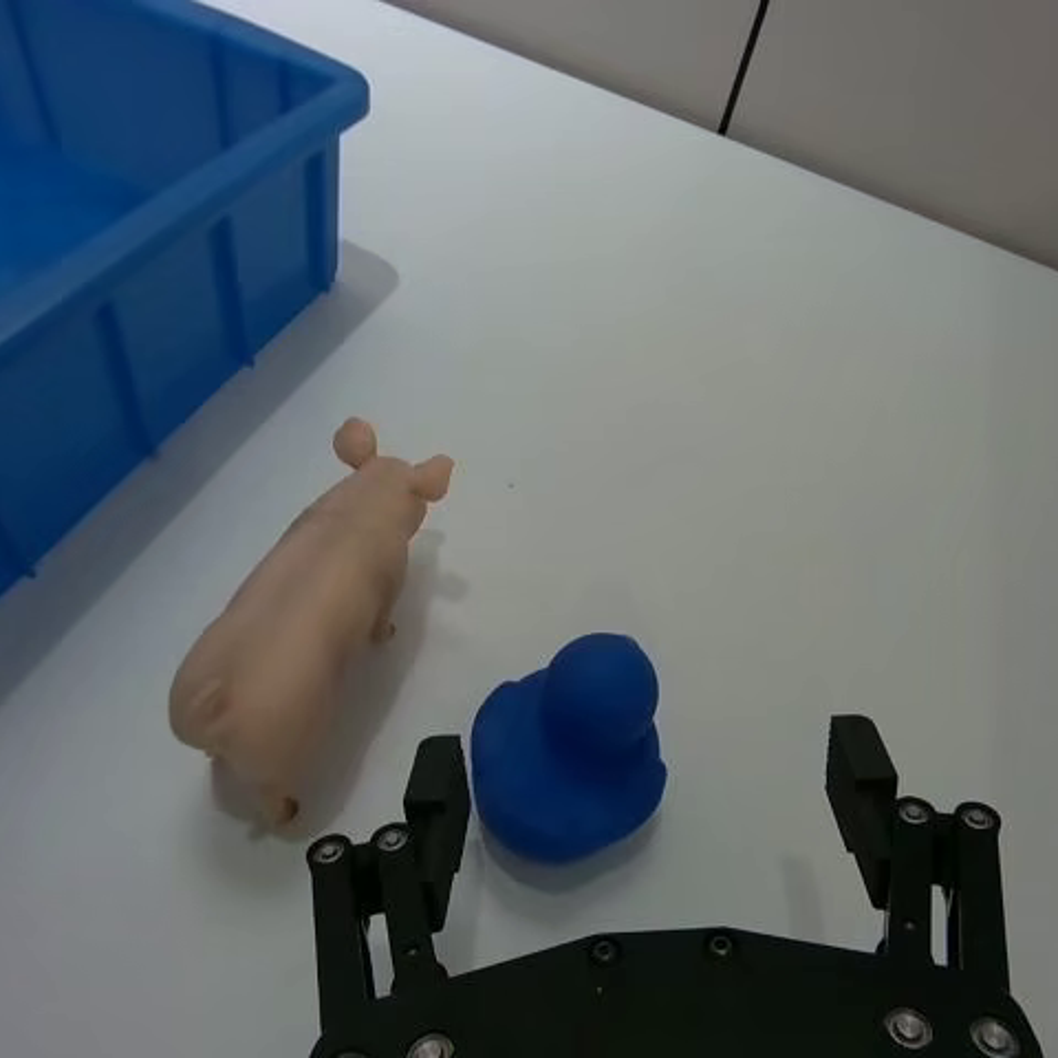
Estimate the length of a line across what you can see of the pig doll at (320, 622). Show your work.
Real size: about 3.0 cm
Edge pixels: (243, 582), (370, 649)
Apparent size = sqrt((370 - 243)^2 + (649 - 582)^2) = 144 px
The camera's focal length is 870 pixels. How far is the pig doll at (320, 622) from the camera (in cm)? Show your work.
Distance = focal length * real size / apparent size = 870 * 3.0 / 144 = 18.1 cm
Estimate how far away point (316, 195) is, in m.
0.276
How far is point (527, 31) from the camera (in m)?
0.471
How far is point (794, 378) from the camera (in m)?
0.347
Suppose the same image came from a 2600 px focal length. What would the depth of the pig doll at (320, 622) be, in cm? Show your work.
Distance = focal length * real size / apparent size = 2600 * 3.0 / 144 = 54.2 cm
